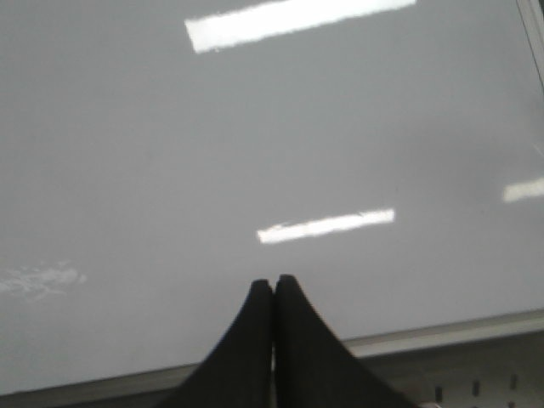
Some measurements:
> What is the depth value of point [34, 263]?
39.8 cm or so.
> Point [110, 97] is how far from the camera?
Roughly 41.3 cm from the viewpoint.
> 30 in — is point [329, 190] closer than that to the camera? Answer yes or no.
Yes
